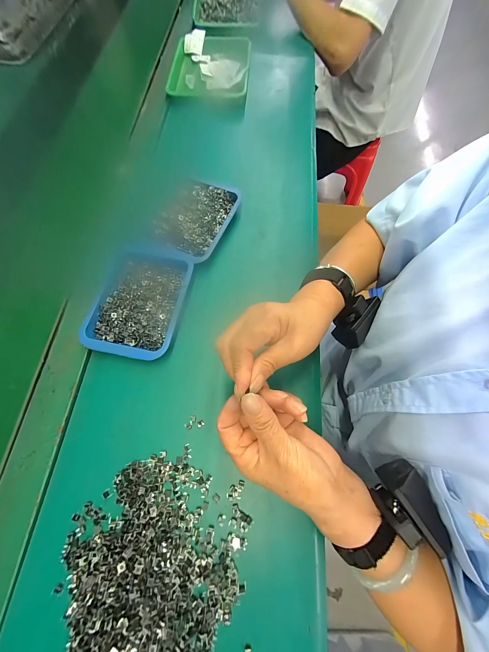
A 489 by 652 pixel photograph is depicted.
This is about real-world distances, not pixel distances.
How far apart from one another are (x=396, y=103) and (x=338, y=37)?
0.342m

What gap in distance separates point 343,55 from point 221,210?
0.582 m

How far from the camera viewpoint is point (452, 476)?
18.5cm

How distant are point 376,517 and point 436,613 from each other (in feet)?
0.255

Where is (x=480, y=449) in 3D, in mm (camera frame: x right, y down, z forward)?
(157, 82, 164)

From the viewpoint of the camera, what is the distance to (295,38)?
0.669m

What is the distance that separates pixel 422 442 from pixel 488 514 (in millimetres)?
52

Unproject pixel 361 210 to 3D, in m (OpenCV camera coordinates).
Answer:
(0.475, -0.469, 1.003)

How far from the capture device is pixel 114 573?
23.1cm

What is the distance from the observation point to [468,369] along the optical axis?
0.172 m

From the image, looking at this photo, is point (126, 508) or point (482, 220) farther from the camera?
point (126, 508)

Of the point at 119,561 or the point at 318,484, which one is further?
the point at 119,561

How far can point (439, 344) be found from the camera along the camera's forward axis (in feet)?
0.662

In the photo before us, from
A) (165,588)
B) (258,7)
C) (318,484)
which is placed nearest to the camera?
(318,484)

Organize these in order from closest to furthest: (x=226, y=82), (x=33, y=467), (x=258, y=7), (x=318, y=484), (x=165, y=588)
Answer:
(x=318, y=484), (x=165, y=588), (x=33, y=467), (x=226, y=82), (x=258, y=7)

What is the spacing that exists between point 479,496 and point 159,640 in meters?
0.295

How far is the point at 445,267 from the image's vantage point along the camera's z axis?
0.708 feet

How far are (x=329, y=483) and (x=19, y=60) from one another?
3.298 feet

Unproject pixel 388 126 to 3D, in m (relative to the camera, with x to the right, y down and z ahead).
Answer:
(0.490, -0.681, 0.839)

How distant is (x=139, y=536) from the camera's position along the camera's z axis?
9.77 inches

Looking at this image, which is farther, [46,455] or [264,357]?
[46,455]

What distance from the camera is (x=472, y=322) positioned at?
0.181 meters

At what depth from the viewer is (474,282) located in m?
0.190
